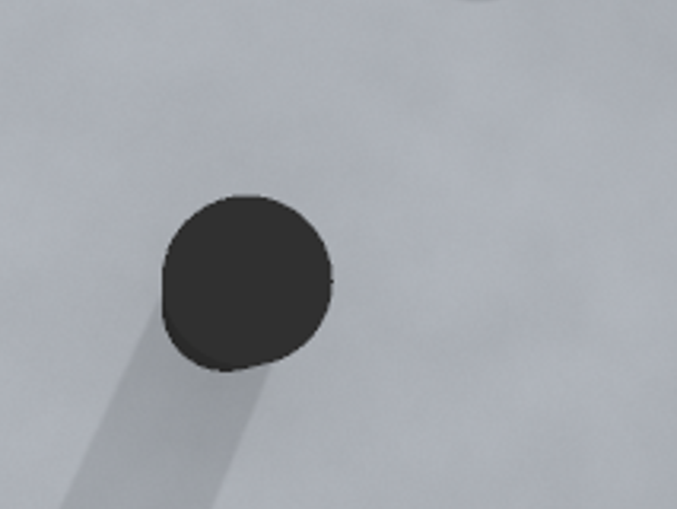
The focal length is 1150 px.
Give me the range from the camera to the spot at pixel (x=55, y=351). In cm, please. Number only. 24.8
Give me the range from the camera to the cylinder at (x=246, y=284). In cm, please. Number only. 19.3
Give me the range from the camera to the spot at pixel (x=510, y=87). In cm, please. Number only. 27.1
Give me the range from the camera to the spot at pixel (x=605, y=202). In cm, please. Number only. 27.2
Give me the range from the camera to the spot at pixel (x=405, y=357). In cm, please. Number only. 26.0
Give me the range from the camera to the spot at pixel (x=335, y=440). In cm, please. Number only. 25.5
